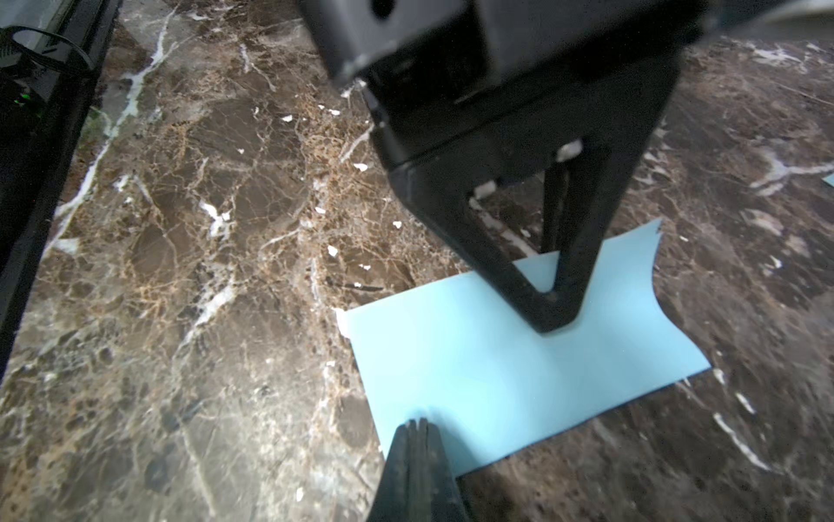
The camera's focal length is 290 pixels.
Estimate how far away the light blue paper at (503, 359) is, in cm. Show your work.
Real span ≈ 12.1 cm
Edge pixels: (369, 404), (659, 307)
Span in the image = √((659 − 369)² + (404 − 307)²) = 306 px
Distance from the camera = focal length × real span / span in the image = 290 × 12.1 / 306 = 11.5 cm
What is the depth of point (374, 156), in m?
0.171
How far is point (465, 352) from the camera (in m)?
0.113
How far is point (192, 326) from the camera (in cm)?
12.4
